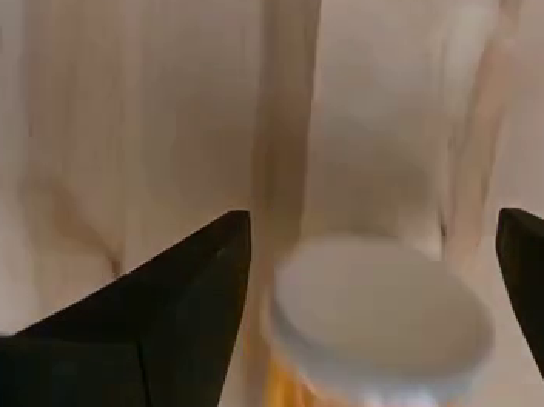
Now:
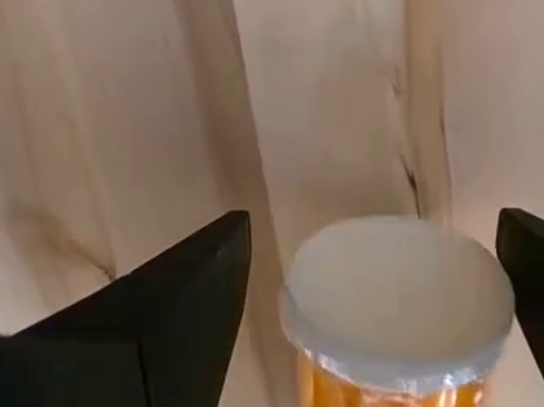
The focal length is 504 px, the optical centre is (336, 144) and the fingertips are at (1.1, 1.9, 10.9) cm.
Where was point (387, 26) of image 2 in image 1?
[458, 82]
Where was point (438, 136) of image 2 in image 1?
[478, 193]
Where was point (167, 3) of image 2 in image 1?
[252, 13]
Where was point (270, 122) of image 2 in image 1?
[323, 144]
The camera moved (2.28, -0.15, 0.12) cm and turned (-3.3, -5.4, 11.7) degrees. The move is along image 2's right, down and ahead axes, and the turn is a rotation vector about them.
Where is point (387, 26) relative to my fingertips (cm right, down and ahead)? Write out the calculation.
In image 1: (458, 82)
Lens distortion: small
Corrected for the turn = (458, 82) rotated by (3.3, 5.4, -11.7) degrees = (492, 21)
Disparity in x = 492 - 387 = 105 px
Pixels from centre = 492 - 336 = 156 px
Depth = (focal length * move right - pixels from centre * move ahead) / disparity = (504 * 2.28 - 156 * 0.12) / 105 = (1149.12 - 18.72) / 105 = 1130.4 / 105 = 10.8 cm
Right of the camera = (x - centre x) * depth / focal length = (387 - 336) * 10.8 / 504 = 1.1 cm
Down from the camera = (y - centre y) * depth / focal length = (26 - 144) * 10.8 / 504 = -2.5 cm
Offset = (right, down, depth) - fingertips = (1.1, -2.5, 10.8) - (1.1, 1.9, 10.9) = (0.0, -4.4, -0.1) cm
Is that point where the fingertips would close? no
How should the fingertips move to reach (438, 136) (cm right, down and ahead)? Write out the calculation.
In image 1: (478, 193)
Lens distortion: small
Corrected for the turn = (478, 193) rotated by (3.3, 5.4, -11.7) degrees = (534, 130)
Disparity in x = 534 - 438 = 96 px
Pixels from centre = 534 - 336 = 198 px
Depth = (focal length * move right - pixels from centre * move ahead) / disparity = (504 * 2.28 - 198 * 0.12) / 96 = (1149.12 - 23.76) / 96 = 1125.36 / 96 = 11.7 cm
Right of the camera = (x - centre x) * depth / focal length = (438 - 336) * 11.7 / 504 = 2.4 cm
Down from the camera = (y - centre y) * depth / focal length = (136 - 144) * 11.7 / 504 = -0.2 cm
Offset = (right, down, depth) - fingertips = (2.4, -0.2, 11.7) - (1.1, 1.9, 10.9) = (1.3, -2.1, 0.8) cm
Is that point where the fingertips would close? no
